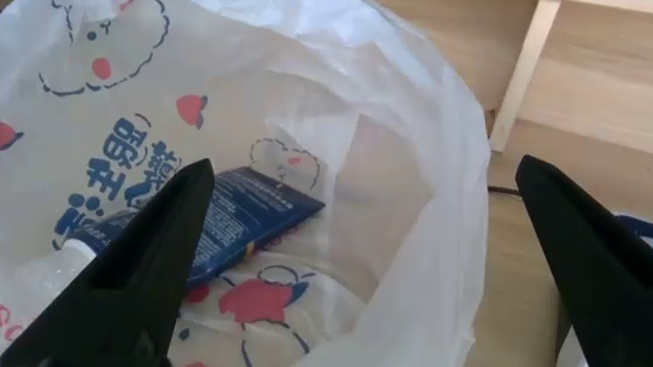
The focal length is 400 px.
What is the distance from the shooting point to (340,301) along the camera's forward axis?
0.790ft

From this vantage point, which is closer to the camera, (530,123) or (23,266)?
(23,266)

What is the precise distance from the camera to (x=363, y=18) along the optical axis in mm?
203

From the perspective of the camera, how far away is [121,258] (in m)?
0.08

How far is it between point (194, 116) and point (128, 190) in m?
0.08

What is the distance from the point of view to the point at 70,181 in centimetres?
23.8

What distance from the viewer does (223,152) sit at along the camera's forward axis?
32.7cm

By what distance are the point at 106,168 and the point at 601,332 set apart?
0.886 feet

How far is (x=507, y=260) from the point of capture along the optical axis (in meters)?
0.30

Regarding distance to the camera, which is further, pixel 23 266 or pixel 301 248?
pixel 301 248

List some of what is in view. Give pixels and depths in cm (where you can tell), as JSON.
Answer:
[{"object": "bag", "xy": [437, 115]}, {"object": "tube", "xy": [238, 217], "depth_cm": 27.0}]

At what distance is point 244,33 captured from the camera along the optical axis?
26.0 cm

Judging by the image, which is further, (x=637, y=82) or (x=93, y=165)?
(x=637, y=82)

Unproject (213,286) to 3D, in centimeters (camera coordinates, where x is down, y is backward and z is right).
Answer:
(6.5, -24.8, -7.1)

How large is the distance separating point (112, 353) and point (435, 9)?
0.48 metres

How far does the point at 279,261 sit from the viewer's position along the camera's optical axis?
268 millimetres

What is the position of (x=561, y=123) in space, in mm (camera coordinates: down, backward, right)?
(-74, -478, 291)

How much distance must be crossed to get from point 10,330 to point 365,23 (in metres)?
0.23
